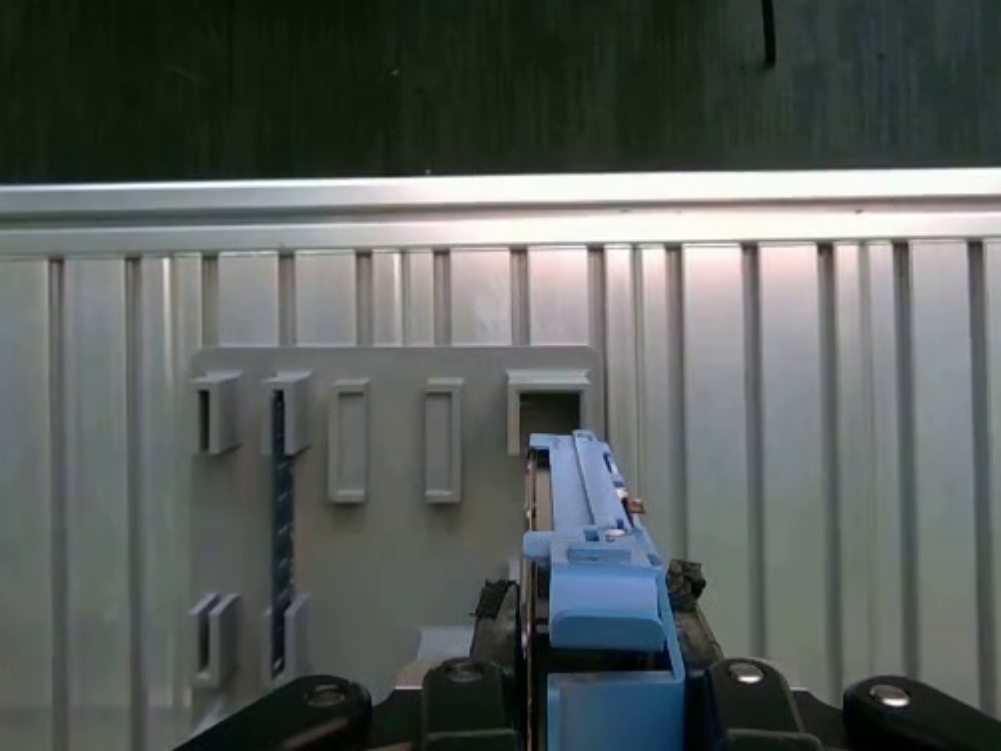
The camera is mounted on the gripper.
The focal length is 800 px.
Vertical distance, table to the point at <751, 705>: 30.1 cm
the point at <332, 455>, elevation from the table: 1.6 cm
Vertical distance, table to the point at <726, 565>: 0.0 cm
